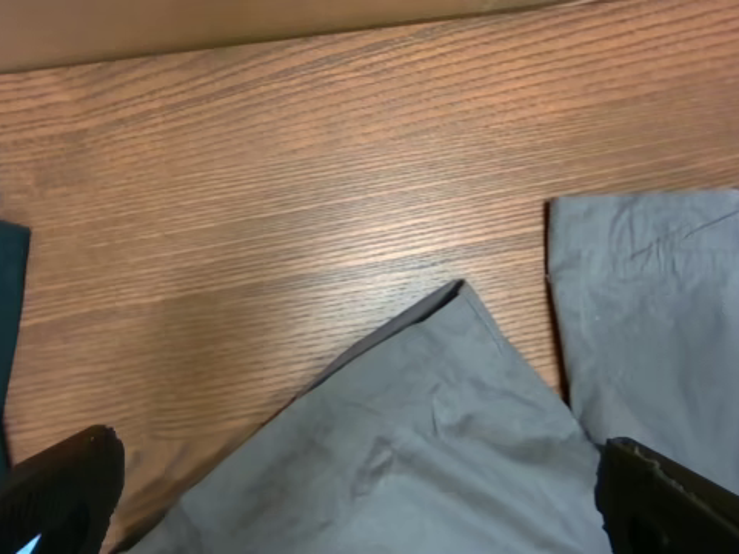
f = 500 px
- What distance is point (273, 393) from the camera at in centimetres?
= 32.1
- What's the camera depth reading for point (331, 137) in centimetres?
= 34.3
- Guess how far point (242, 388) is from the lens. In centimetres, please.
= 31.9
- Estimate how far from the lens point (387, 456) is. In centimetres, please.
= 32.3
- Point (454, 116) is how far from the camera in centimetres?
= 35.4
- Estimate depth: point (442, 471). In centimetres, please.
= 32.6
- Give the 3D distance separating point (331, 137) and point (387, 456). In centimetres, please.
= 21.6
